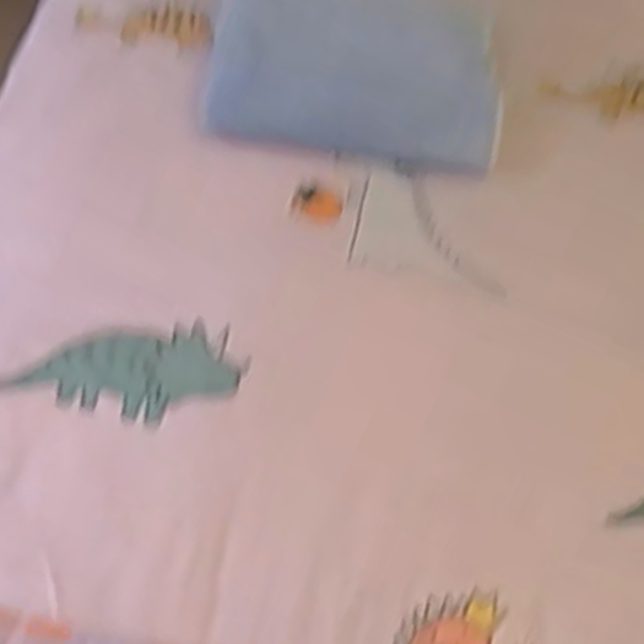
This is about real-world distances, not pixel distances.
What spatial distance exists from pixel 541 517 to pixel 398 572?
0.518 ft

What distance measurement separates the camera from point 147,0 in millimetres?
1402

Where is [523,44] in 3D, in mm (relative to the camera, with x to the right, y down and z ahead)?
(277, -387, 1397)

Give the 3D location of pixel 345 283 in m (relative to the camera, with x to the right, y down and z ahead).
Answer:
(0.025, -0.043, 1.116)

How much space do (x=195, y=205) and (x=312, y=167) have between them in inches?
6.13

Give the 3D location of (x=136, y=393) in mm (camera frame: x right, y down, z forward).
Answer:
(-196, 75, 998)

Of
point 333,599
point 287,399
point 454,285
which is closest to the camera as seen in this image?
point 333,599

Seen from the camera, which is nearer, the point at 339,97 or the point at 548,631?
the point at 548,631

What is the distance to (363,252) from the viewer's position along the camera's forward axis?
1148 mm

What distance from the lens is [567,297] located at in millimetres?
1324

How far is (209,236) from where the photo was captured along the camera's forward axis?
1134 millimetres

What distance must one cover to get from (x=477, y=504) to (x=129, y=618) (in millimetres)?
355

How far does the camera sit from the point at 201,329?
105.2cm

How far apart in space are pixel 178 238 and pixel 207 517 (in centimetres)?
36.5

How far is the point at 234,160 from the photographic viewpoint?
1.21m

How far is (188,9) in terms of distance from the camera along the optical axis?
1.40m

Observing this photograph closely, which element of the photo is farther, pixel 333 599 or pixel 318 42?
pixel 318 42

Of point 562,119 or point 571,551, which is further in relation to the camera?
point 562,119

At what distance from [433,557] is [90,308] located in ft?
1.50

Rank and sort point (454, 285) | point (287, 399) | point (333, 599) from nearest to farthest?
point (333, 599)
point (287, 399)
point (454, 285)

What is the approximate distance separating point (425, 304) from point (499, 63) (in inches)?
17.30

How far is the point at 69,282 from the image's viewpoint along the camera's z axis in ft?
3.54

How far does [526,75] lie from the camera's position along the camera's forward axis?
1375mm
